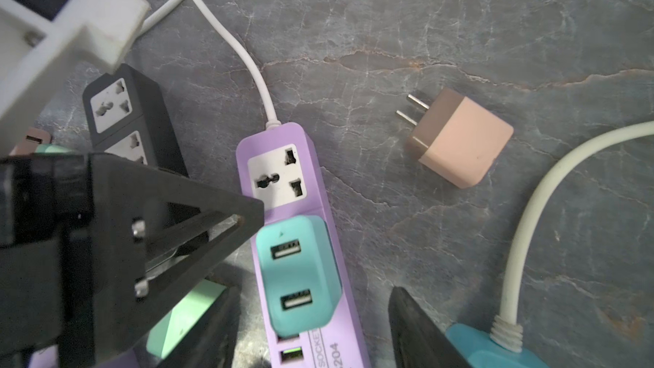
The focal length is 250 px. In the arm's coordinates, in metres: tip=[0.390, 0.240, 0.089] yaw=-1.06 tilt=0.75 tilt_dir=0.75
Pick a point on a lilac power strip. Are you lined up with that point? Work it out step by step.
Lilac power strip: at (335, 365)
Going straight down, the gripper lands at: (310, 301)
Gap right in the image ≈ 0.004 m
Gap up in the image ≈ -0.038 m
Image right, in the arm's axes = (cos(yaw), sin(yaw)) = (cos(-1.06), sin(-1.06)) = (0.489, -0.872)
Image up, in the arm's axes = (-sin(yaw), cos(yaw)) = (0.872, 0.489)
Move = gap right × image right + gap up × image up = 0.004 × (0.489, -0.872) + (-0.038) × (0.872, 0.489) = (-0.031, -0.022) m
Target = tip + move = (0.390, 0.240) + (-0.031, -0.022) = (0.359, 0.218) m
Distance to move = √((-0.031)² + (-0.022)²) = 0.038 m
Lined up (within 0.02 m)? 0.038 ≥ 0.02, so no
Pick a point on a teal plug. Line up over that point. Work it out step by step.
Teal plug: at (293, 243)
Going straight down, the gripper lands at: (310, 301)
Gap right in the image ≈ -0.007 m
Gap up in the image ≈ 0.020 m
Image right, in the arm's axes = (cos(yaw), sin(yaw)) = (cos(-1.06), sin(-1.06)) = (0.489, -0.872)
Image up, in the arm's axes = (-sin(yaw), cos(yaw)) = (0.872, 0.489)
Move = gap right × image right + gap up × image up = -0.007 × (0.489, -0.872) + 0.020 × (0.872, 0.489) = (0.014, 0.016) m
Target = tip + move = (0.390, 0.240) + (0.014, 0.016) = (0.404, 0.256) m
Distance to move = √(0.014² + 0.016²) = 0.021 m
Already lined up (within 0.02 m)? 0.021 ≥ 0.02, so no
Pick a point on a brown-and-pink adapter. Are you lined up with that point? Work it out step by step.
Brown-and-pink adapter: at (459, 137)
Going straight down, the gripper lands at: (310, 301)
Gap right in the image ≈ 0.079 m
Gap up in the image ≈ 0.074 m
Image right, in the arm's axes = (cos(yaw), sin(yaw)) = (cos(-1.06), sin(-1.06)) = (0.489, -0.872)
Image up, in the arm's axes = (-sin(yaw), cos(yaw)) = (0.872, 0.489)
Move = gap right × image right + gap up × image up = 0.079 × (0.489, -0.872) + 0.074 × (0.872, 0.489) = (0.103, -0.033) m
Target = tip + move = (0.390, 0.240) + (0.103, -0.033) = (0.493, 0.207) m
Distance to move = √(0.103² + (-0.033)²) = 0.108 m
Lined up (within 0.02 m)? 0.108 ≥ 0.02, so no
